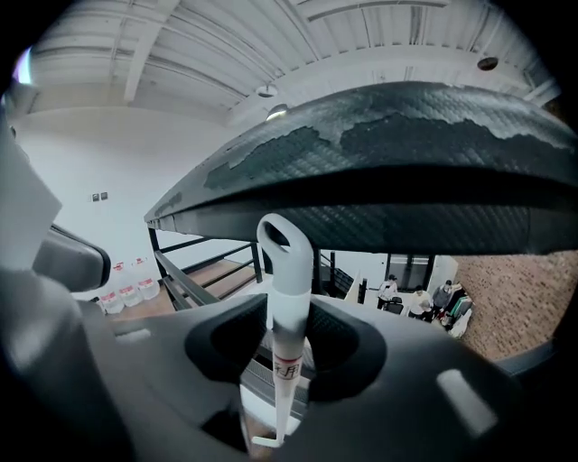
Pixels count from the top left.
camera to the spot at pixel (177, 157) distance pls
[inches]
63.8 in.
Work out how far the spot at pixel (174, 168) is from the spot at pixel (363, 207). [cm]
250.3 cm.
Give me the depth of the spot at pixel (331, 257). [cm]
411.6 cm.
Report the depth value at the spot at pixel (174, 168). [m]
1.619 m.
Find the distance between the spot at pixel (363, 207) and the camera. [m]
0.065 m.
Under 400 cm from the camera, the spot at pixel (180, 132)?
Yes.
